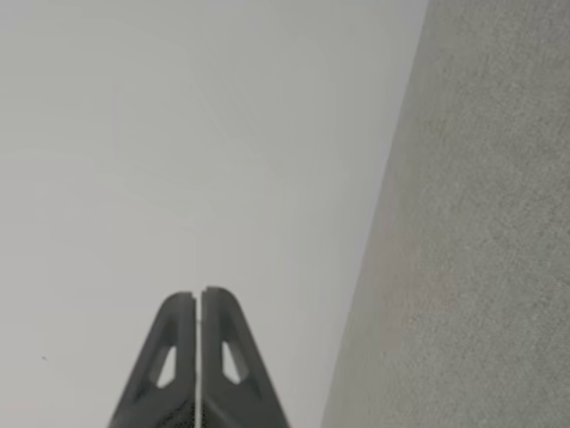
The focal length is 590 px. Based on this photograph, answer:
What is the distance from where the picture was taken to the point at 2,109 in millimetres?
500

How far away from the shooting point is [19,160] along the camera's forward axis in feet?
1.725

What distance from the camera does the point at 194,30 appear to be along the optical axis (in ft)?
1.685

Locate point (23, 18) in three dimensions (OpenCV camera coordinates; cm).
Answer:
(-22.0, -16.6, 47.0)

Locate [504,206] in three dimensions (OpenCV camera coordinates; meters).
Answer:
(0.090, -0.003, 0.265)

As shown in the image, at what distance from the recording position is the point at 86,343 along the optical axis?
63.8 cm

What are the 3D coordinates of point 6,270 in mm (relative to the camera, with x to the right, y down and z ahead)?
(-286, 60, 574)

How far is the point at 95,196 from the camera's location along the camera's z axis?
1.837 ft

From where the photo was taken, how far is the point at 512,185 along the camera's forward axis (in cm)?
26.0

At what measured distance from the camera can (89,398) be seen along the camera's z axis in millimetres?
675

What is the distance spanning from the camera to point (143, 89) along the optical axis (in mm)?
525

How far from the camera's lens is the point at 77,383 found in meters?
0.660
